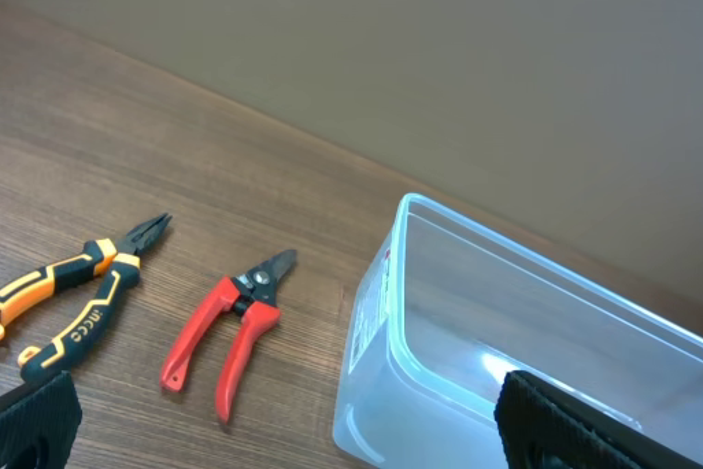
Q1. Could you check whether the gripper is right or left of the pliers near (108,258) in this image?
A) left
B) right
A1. B

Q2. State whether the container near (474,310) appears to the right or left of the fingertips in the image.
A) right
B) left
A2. A

